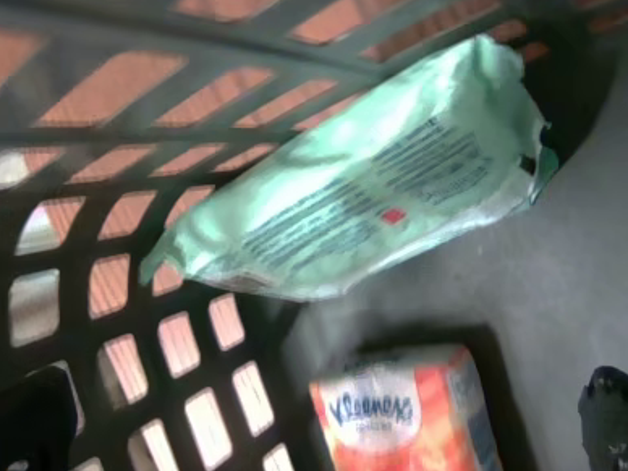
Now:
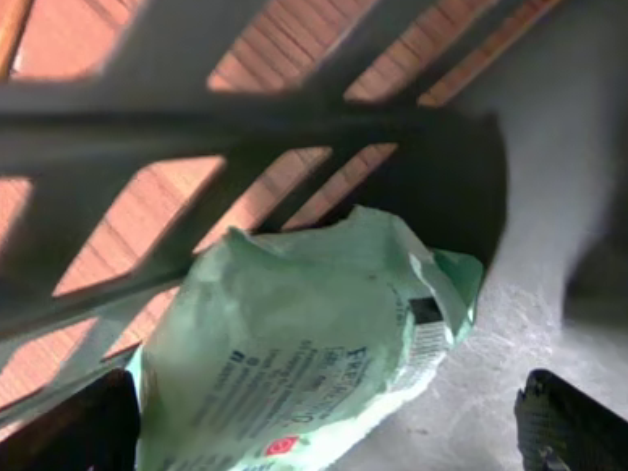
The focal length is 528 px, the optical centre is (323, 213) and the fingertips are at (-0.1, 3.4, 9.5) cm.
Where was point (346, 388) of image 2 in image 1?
[466, 184]
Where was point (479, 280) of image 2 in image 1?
[551, 172]
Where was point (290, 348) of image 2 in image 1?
[463, 131]
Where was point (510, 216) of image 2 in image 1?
[593, 132]
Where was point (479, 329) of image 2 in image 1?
[536, 207]
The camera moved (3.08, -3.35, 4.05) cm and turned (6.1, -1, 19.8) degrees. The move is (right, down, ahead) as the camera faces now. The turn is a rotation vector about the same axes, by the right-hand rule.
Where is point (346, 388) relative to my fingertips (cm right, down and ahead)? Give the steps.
Match in image 1: (466, 184)
Lens distortion: small
Corrected for the turn = (466, 184) rotated by (-6.1, 1, -19.8) degrees = (466, 191)
Parallax in y = 191 - 388 = -197 px
Pixels from centre = 191 - 213 = -22 px
Depth = (focal length · move down - pixels from centre · move ahead) / parallax = (528 · (-3.35) - (-22) · 4.05) / (-197) = (-1768.8 - (-89.1)) / (-197) = -1679.7 / (-197) = 8.5 cm
Right of the camera = (x - centre x) · depth / focal length = (346 - 323) · 8.5 / 528 = 0.4 cm
Down from the camera = (y - centre y) · depth / focal length = (388 - 213) · 8.5 / 528 = 2.8 cm
From the fingertips = (right, down, depth) - fingertips = (0.4, 2.8, 8.5) - (-0.1, 3.4, 9.5) = (0.5, -0.6, -1.0) cm
Would closing now pinch that exact spot? yes
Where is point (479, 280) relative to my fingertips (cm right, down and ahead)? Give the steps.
Match in image 1: (551, 172)
Lens distortion: small
Corrected for the turn = (551, 172) rotated by (-6.1, 1, -19.8) degrees = (542, 151)
Parallax in y = 151 - 280 = -129 px
Pixels from centre = 151 - 213 = -62 px
Depth = (focal length · move down - pixels from centre · move ahead) / parallax = (528 · (-3.35) - (-62) · 4.05) / (-129) = (-1768.8 - (-251.1)) / (-129) = -1517.7 / (-129) = 11.8 cm
Right of the camera = (x - centre x) · depth / focal length = (479 - 323) · 11.8 / 528 = 3.5 cm
Down from the camera = (y - centre y) · depth / focal length = (280 - 213) · 11.8 / 528 = 1.5 cm
From the fingertips = (right, down, depth) - fingertips = (3.5, 1.5, 11.8) - (-0.1, 3.4, 9.5) = (3.6, -1.9, 2.3) cm
Would closing now pinch that exact spot? no
